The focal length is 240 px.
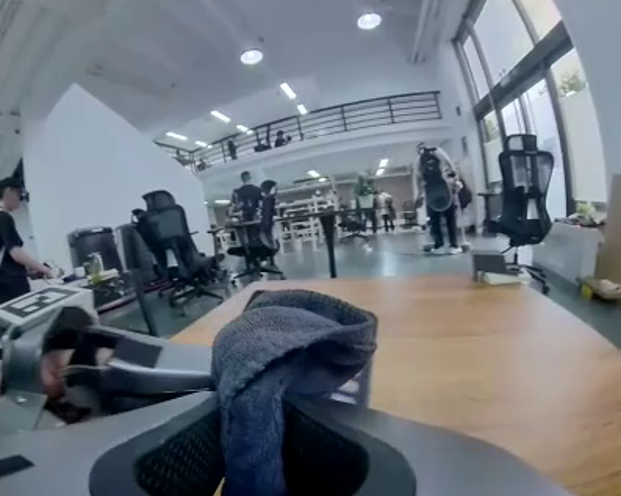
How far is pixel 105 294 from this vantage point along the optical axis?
104.0cm

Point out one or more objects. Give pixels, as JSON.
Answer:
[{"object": "cloth", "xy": [282, 352]}]

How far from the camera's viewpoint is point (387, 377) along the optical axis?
0.341 meters

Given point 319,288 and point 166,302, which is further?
point 166,302

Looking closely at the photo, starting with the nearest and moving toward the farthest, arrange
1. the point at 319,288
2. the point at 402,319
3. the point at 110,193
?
the point at 402,319, the point at 319,288, the point at 110,193

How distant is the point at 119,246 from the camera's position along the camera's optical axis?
266.6 centimetres

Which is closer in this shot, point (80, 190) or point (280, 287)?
point (280, 287)

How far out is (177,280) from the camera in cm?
188.4

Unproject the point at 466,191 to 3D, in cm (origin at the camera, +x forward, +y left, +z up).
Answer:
(449.9, -314.1, 116.1)

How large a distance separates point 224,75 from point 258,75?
0.837 m

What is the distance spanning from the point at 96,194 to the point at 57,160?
0.726m

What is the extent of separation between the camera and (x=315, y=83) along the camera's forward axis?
220.82 inches

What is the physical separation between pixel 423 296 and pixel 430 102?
21.993ft

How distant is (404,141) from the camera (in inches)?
222.00

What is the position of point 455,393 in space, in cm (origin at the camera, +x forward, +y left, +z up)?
(28.5, -21.7, -19.6)

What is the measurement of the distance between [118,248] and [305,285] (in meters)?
3.197

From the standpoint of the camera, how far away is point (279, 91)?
563.1 cm

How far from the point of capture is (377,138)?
18.798 feet
